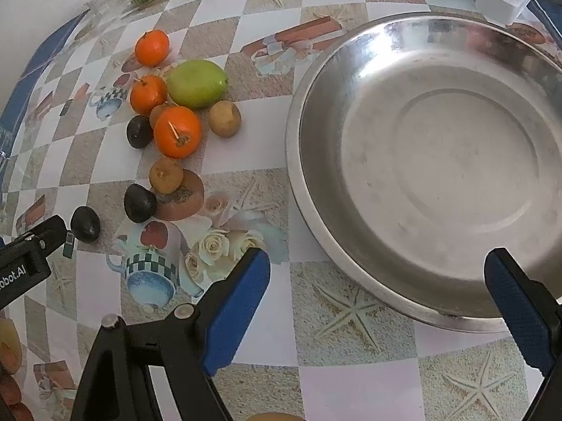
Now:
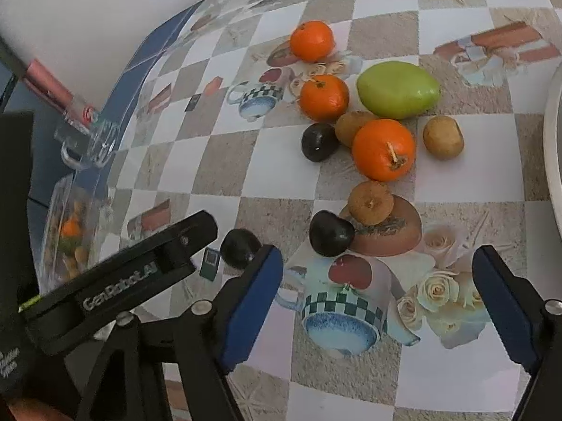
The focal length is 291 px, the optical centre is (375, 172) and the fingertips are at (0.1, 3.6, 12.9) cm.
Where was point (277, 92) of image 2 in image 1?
[123, 94]
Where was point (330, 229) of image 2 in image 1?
[139, 199]
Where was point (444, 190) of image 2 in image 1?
[223, 162]
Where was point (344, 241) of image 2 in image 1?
[148, 208]
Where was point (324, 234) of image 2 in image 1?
[135, 203]
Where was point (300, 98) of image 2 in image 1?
[130, 96]
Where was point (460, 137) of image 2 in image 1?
[236, 117]
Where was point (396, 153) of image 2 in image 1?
[179, 131]
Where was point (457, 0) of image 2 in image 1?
[277, 4]
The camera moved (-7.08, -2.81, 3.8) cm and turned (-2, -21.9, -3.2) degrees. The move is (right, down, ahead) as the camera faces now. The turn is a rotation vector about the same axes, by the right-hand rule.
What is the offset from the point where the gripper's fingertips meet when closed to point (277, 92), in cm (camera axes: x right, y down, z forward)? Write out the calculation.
In image 1: (123, 94)
Lens distortion: too large to triangulate
Depth ≈ 25.0 cm
Right of the camera ≈ -9.0 cm
Down from the camera ≈ -7.3 cm
From the fingertips = (right, down, depth) - fingertips = (-9.0, -7.3, 25.0) - (0.1, 3.6, 12.9) = (-9.1, -10.9, 12.1) cm
Between the fingers? no
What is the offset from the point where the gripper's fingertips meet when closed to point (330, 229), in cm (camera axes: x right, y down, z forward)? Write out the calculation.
In image 1: (139, 199)
Lens distortion: significant, but it mostly cancels in the depth
With the camera's turn undone = (139, 199) rotated by (2, 21.9, 3.2) degrees = (285, 177)
Disparity in y = 177 - 229 = -52 px
Pixels from centre = 177 - 172 = 5 px
Depth = (focal length · move down - pixels from centre · move ahead) / disparity = (291 · (-2.81) - 5 · 3.8) / (-52) = (-817.71 - 19) / (-52) = -836.71 / (-52) = 16.1 cm
Right of the camera = (x - centre x) · depth / focal length = (330 - 375) · 16.1 / 291 = -2.5 cm
Down from the camera = (y - centre y) · depth / focal length = (229 - 172) · 16.1 / 291 = 3.2 cm
From the fingertips = (right, down, depth) - fingertips = (-2.5, 3.2, 16.1) - (0.1, 3.6, 12.9) = (-2.6, -0.4, 3.2) cm
Between the fingers? no
